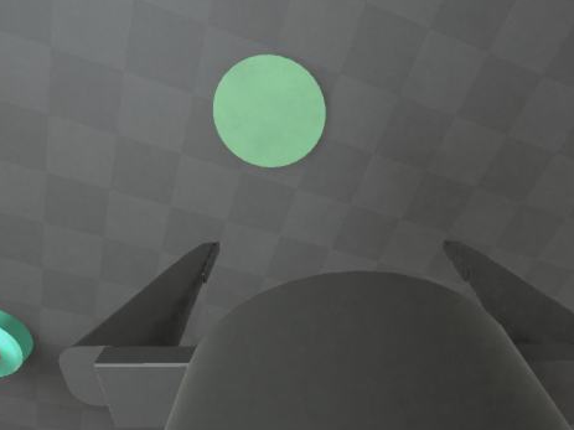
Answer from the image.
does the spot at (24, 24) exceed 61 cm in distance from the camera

No

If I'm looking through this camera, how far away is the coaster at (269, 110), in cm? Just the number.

28.8

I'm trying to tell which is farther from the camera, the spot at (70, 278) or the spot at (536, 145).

spot at (70, 278)

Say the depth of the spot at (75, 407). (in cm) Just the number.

47.8

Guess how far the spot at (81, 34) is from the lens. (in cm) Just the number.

26.6

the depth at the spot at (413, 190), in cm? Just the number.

32.6

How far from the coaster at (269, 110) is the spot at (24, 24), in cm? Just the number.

19.0

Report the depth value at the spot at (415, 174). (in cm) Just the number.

31.8

